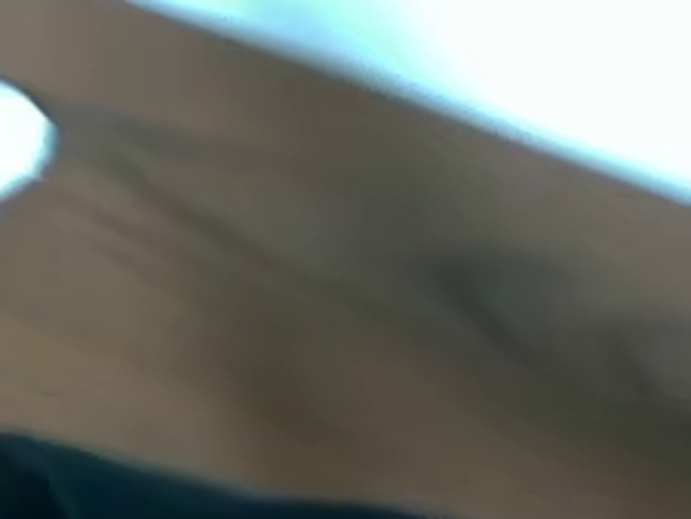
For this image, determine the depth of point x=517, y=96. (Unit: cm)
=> 57.1 centimeters.
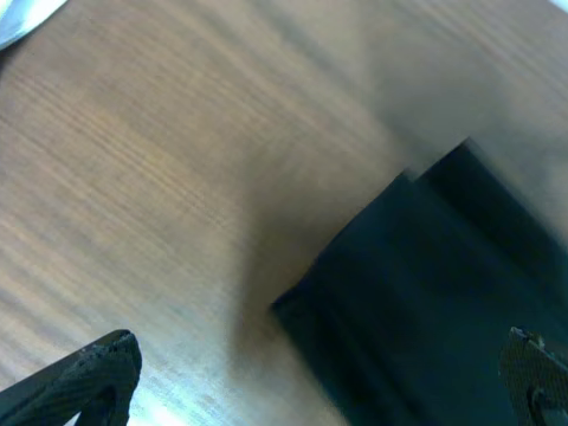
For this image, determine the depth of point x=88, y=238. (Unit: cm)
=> 17.9 centimeters.
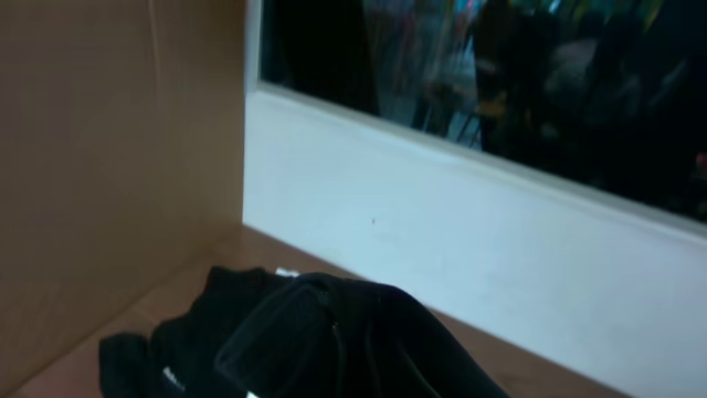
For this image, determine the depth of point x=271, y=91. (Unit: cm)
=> 79.2 centimeters.
